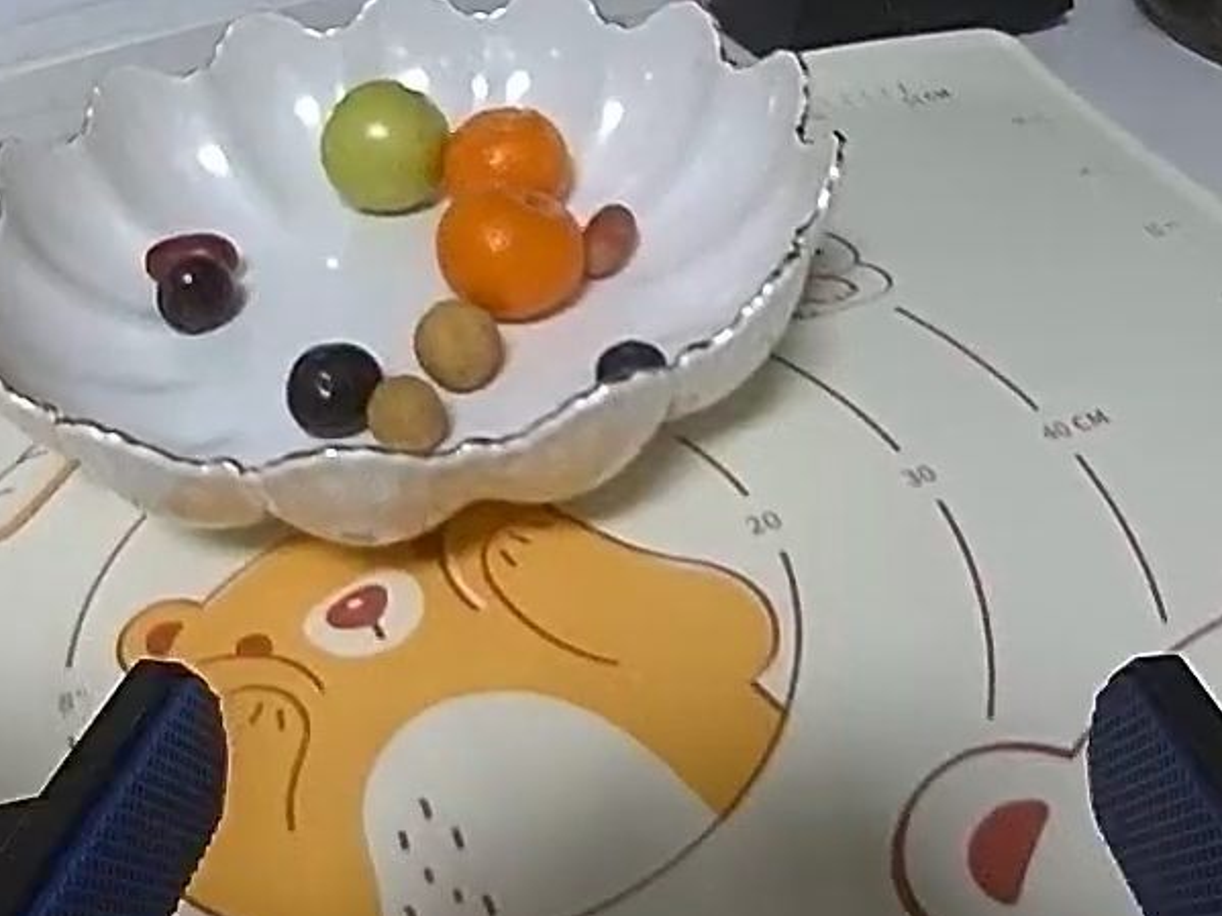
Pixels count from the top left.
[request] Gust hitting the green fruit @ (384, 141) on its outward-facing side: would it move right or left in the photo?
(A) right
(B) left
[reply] A
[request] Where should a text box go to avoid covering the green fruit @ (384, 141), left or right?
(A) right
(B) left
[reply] A
